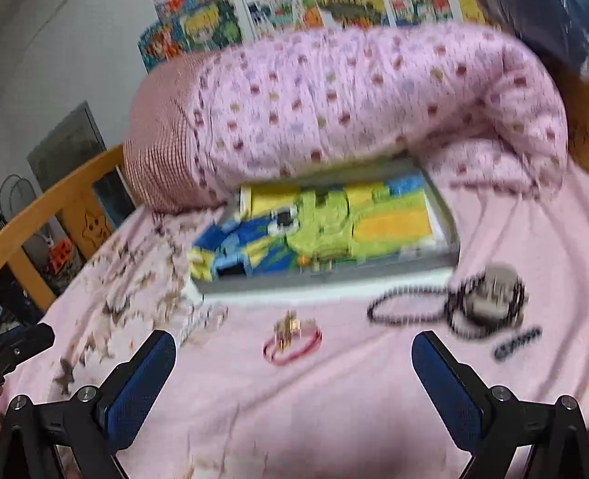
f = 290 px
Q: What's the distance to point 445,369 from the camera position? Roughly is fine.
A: around 77 mm
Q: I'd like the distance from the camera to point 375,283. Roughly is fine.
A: around 314 mm
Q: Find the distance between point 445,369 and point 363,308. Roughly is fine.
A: around 217 mm
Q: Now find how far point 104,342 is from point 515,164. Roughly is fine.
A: around 687 mm
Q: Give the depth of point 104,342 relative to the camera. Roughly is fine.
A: around 340 mm
